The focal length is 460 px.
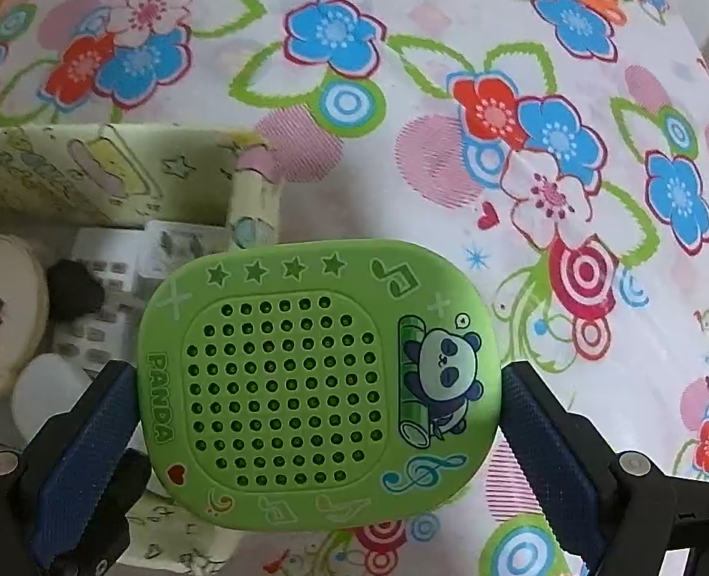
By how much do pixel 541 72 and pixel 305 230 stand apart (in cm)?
21.8

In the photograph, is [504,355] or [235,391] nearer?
[235,391]

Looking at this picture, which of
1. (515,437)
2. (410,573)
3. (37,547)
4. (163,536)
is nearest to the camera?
(37,547)

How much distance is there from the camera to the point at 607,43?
0.318 metres

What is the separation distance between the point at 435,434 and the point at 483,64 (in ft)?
0.915

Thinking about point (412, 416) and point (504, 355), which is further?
point (504, 355)

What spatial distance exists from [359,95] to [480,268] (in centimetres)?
13.2

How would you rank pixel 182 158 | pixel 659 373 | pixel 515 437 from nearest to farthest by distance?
pixel 515 437 → pixel 182 158 → pixel 659 373

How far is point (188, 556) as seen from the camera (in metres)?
0.118

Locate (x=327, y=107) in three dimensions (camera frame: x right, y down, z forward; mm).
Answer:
(-16, -112, 271)

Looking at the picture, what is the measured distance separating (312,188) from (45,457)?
0.692 ft

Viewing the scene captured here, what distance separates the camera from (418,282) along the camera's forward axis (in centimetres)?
11.3

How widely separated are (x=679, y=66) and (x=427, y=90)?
28.6 cm

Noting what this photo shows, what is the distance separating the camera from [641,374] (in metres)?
0.247

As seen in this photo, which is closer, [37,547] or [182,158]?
[37,547]

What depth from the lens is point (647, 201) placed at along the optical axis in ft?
0.917

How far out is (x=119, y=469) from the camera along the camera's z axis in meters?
0.104

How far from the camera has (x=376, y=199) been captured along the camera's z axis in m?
0.258

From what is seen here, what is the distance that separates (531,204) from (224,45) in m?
0.232

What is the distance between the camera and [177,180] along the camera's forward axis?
0.178 m

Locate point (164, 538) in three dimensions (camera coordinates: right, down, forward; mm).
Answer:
(-60, 84, 126)

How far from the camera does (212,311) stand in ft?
0.359

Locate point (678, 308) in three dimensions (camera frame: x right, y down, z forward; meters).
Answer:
(0.224, 0.020, 0.261)
